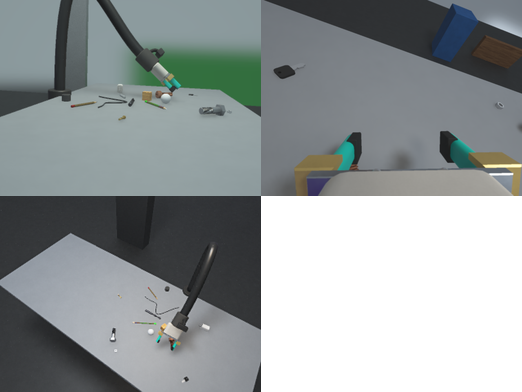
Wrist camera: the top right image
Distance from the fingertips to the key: nineteen centimetres.
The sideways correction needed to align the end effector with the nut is twenty-one centimetres right.
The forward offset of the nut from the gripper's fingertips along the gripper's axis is fifteen centimetres.
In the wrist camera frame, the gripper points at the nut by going up.
